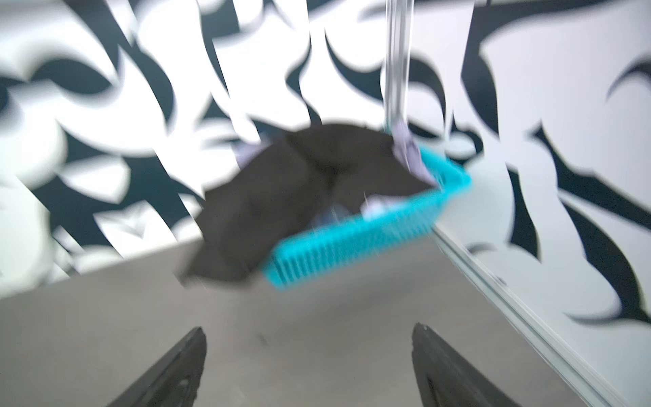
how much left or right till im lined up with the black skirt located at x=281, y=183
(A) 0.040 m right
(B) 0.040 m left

(B) 0.040 m left

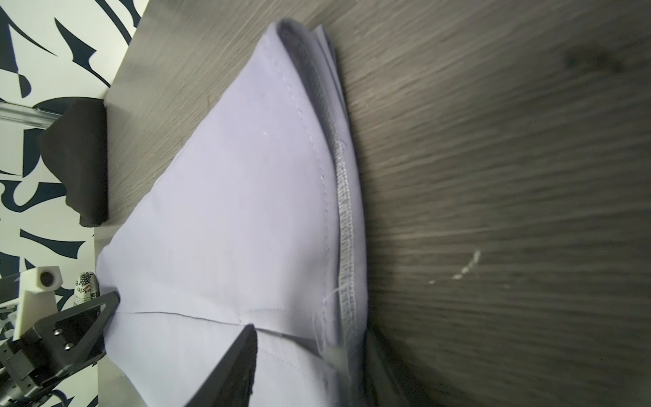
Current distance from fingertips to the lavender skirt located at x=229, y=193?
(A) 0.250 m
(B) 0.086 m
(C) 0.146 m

(B) 0.086 m

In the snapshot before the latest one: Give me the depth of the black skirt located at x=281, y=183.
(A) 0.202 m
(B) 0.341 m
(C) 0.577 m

(B) 0.341 m

